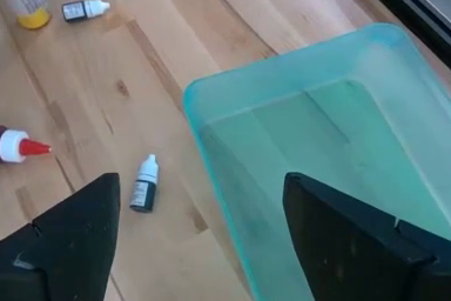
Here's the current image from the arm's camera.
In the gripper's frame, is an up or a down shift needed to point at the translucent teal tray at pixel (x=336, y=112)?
Move the gripper down.
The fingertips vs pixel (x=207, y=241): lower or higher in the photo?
The fingertips are higher in the photo.
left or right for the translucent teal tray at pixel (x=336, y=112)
Going by the photo, right.
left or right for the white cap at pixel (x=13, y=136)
Going by the photo, left.
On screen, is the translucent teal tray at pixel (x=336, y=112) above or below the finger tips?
In the photo, the translucent teal tray at pixel (x=336, y=112) is above the finger tips.
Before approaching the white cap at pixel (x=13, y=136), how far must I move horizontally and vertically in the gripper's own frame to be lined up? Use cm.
The gripper should go 15.0cm to the left and 6.5cm down.
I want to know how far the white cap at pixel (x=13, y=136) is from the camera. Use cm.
Maybe 32.7cm.
